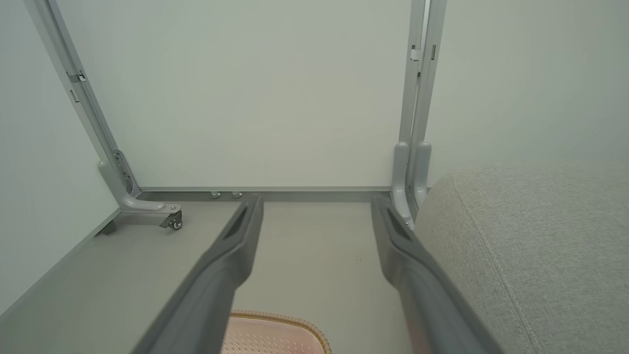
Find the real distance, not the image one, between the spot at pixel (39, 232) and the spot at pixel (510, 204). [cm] 99.6 cm
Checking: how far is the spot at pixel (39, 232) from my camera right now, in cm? 63.3 cm
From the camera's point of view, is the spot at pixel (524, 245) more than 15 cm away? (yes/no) Yes
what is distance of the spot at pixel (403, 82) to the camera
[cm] 74.7 cm
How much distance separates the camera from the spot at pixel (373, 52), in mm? 716 mm
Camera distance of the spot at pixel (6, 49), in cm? 56.0 cm
